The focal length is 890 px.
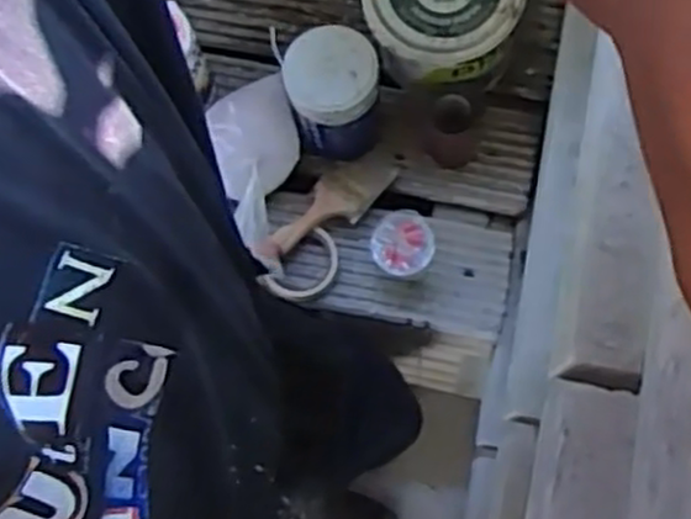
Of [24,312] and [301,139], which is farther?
[301,139]

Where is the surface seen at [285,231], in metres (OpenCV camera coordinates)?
(-0.071, -0.034, 1.070)

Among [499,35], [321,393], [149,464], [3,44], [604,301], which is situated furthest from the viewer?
[499,35]

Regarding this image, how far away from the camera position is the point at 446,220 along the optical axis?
1092 millimetres

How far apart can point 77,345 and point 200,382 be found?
3.39 inches

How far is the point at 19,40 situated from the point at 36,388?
0.109 meters

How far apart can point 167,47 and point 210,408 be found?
0.157m

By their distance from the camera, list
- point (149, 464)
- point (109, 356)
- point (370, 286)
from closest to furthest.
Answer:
point (109, 356)
point (149, 464)
point (370, 286)

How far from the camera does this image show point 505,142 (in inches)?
43.31

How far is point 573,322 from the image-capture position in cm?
52.8

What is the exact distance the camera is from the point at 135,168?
0.321 metres

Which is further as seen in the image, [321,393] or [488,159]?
[488,159]

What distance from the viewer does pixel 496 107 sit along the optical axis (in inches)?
44.01

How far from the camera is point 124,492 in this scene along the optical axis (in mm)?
340

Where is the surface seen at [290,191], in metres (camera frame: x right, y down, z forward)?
(-0.068, -0.085, 1.115)

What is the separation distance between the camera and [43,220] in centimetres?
28.2

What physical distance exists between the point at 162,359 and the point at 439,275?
74.8 cm

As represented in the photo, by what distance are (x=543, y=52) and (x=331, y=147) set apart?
293 mm

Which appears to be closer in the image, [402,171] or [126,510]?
[126,510]

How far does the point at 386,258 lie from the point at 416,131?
19.2cm

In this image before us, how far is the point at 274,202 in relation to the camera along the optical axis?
1.096 meters

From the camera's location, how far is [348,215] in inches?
42.14

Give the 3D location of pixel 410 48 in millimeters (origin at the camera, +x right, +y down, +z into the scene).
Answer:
(69, -226, 948)
